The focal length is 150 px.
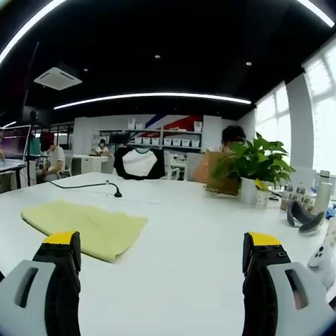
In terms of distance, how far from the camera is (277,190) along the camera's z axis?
3.057ft

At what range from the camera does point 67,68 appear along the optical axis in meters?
1.896

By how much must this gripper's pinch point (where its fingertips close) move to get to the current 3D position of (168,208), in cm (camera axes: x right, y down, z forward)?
(-0.4, 10.6, 44.8)

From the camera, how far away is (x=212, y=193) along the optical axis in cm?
85.2

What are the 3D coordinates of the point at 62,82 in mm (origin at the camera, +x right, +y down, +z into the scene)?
(-2355, -1949, 2277)

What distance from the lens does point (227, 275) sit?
210mm

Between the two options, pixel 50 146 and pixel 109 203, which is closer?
pixel 109 203

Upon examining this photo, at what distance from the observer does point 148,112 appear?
544.5 cm

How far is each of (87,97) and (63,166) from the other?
2.957 metres

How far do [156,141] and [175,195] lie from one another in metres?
4.682

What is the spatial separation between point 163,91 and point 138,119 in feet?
6.816

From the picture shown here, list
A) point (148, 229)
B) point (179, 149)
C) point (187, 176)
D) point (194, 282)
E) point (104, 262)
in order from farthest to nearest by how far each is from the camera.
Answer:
point (179, 149) > point (187, 176) > point (148, 229) > point (104, 262) > point (194, 282)

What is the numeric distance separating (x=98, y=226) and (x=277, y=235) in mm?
540

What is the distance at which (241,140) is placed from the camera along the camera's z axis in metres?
1.145

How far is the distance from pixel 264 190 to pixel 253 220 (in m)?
0.197

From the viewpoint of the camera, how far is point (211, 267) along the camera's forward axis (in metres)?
0.238

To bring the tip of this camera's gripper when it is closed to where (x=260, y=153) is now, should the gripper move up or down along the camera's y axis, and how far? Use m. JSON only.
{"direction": "up", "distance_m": 0.118}

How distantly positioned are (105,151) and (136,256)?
15.120 feet

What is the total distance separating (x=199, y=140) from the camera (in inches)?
200.11

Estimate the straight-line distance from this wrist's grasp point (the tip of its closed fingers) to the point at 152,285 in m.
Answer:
0.156

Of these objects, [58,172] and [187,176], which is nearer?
[187,176]

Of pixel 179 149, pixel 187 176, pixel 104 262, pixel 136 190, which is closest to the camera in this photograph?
pixel 104 262

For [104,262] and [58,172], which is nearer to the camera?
[104,262]

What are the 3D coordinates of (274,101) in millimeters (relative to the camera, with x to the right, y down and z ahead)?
(2475, -1525, 2484)

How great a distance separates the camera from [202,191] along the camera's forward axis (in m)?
0.892

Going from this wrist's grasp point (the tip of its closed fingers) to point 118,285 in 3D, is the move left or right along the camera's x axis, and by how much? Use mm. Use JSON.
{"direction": "left", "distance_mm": 85}

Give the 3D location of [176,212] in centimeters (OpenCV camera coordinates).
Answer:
(3.1, 16.6, 53.4)
